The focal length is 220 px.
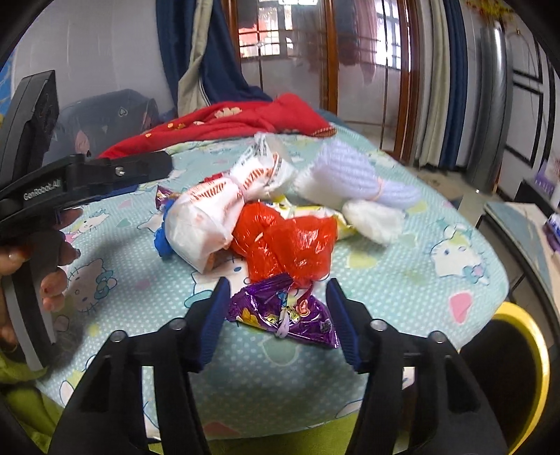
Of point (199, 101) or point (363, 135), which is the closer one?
point (199, 101)

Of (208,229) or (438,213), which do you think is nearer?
(208,229)

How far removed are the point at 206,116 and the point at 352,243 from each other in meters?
0.66

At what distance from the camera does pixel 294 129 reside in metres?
0.54

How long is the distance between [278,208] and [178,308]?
0.13 meters

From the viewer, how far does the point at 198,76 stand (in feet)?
3.41

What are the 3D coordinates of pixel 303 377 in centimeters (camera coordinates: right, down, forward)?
(1.6, 9.6, 11.5)

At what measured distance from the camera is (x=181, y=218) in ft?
0.50

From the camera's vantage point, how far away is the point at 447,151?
1.47 meters

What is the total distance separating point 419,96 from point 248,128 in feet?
6.17

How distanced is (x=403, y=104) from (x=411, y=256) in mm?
2099

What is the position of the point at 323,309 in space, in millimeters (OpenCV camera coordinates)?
(32, 56, 141)

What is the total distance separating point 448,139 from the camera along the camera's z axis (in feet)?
4.57

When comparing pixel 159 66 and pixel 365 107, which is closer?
pixel 159 66

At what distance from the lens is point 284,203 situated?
223mm

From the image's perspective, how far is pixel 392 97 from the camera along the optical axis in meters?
1.53

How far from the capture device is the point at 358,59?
1330mm
